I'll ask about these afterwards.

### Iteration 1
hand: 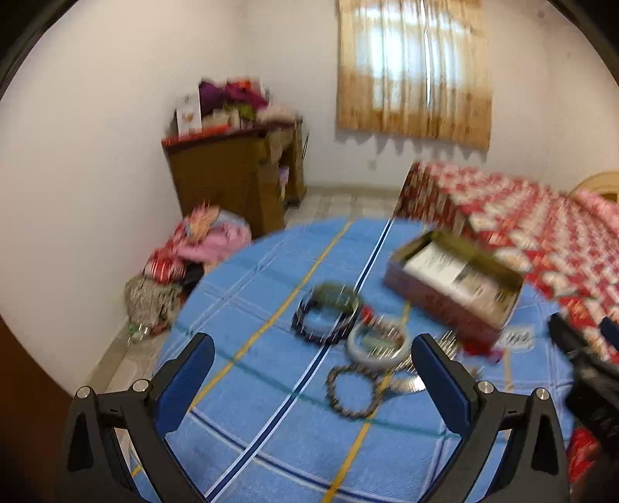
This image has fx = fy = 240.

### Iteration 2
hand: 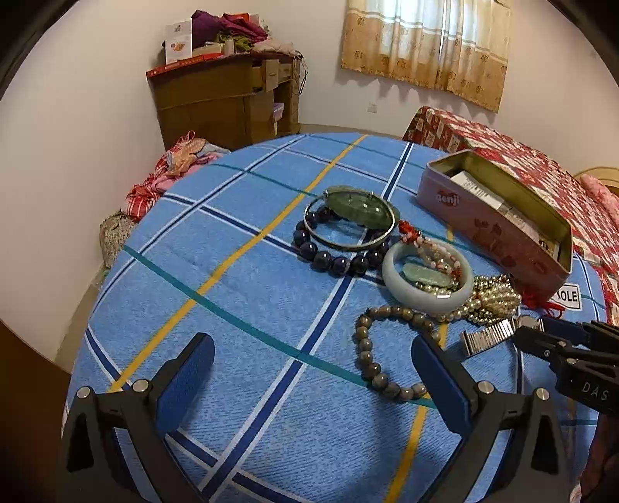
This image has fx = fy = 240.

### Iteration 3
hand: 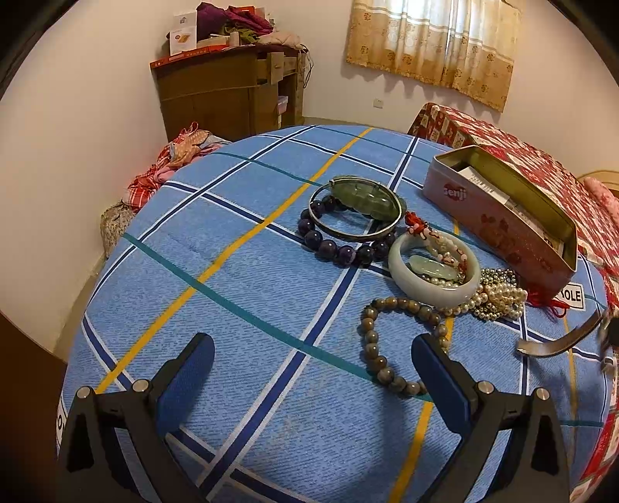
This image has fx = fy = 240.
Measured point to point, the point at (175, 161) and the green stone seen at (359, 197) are 100 centimeters apart.
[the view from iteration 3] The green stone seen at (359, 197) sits 19 centimeters from the camera.
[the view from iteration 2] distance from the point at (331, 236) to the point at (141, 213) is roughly 99 centimeters
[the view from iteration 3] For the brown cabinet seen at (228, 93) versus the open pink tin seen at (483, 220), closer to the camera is the open pink tin.
